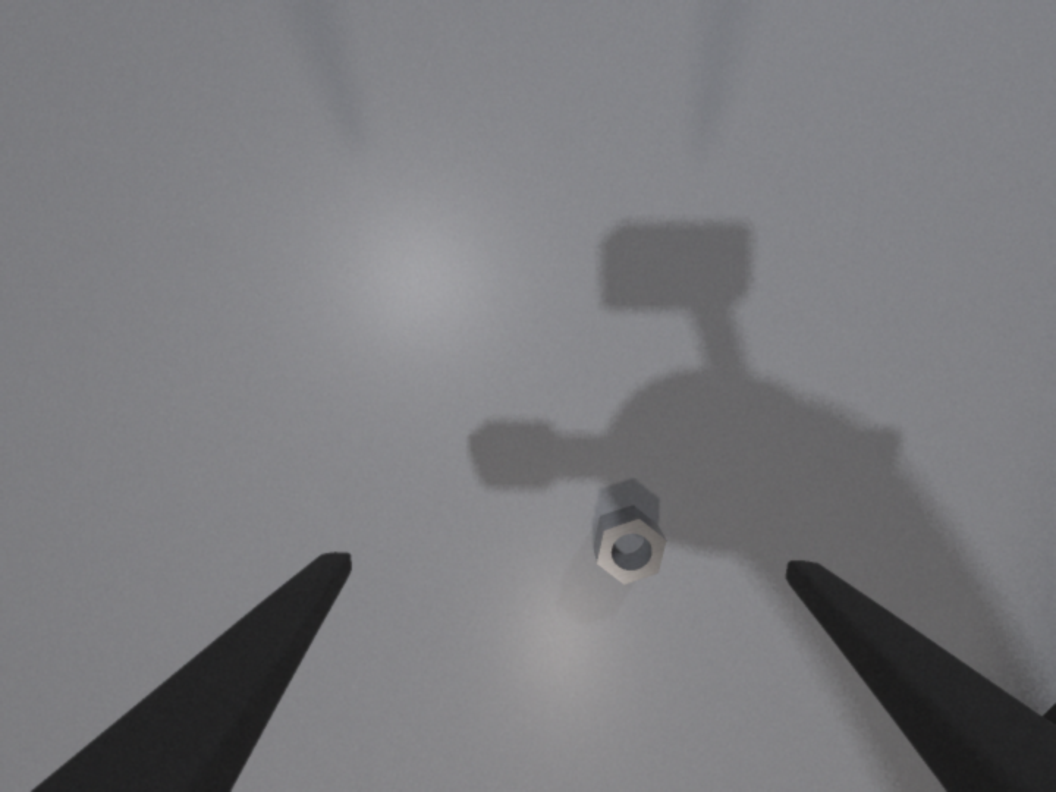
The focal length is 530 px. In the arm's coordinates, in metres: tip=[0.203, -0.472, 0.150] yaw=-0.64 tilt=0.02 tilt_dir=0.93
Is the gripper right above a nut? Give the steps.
Nut: at (635, 559)
Where the gripper would land: (551, 435)
Gap right in the image ≈ 0.037 m
Gap up in the image ≈ -0.051 m
Image right, in the arm's axes = (cos(yaw), sin(yaw)) = (cos(-0.64), sin(-0.64)) = (0.802, -0.597)
Image up, in the arm's axes = (-sin(yaw), cos(yaw)) = (0.597, 0.802)
Move = gap right × image right + gap up × image up = 0.037 × (0.802, -0.597) + (-0.051) × (0.597, 0.802) = (-0.001, -0.063) m
Goal = tip + move = (0.203, -0.472) + (-0.001, -0.063) = (0.202, -0.535) m
Distance to move = √((-0.001)² + (-0.063)²) = 0.063 m
Lined up (within 0.02 m)? 0.063 ≥ 0.02, so no
